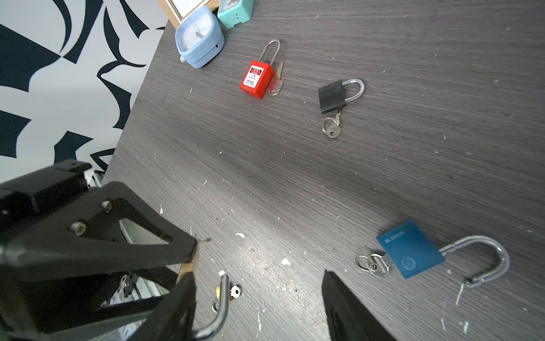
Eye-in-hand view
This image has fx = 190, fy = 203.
Relative to the gripper's fingertips, the more distant of the closed black padlock at pixel (x=331, y=96) and the red padlock at pixel (x=255, y=79) is the red padlock.
The gripper backs away from the blue padlock at pixel (x=409, y=249) by moving to the left.
Sliding the blue padlock at pixel (x=409, y=249) over to the closed black padlock at pixel (x=331, y=96) would move it in the image in this vertical direction: up.
the red padlock at pixel (x=255, y=79) is the destination; in depth from the camera, the blue padlock at pixel (x=409, y=249) goes farther
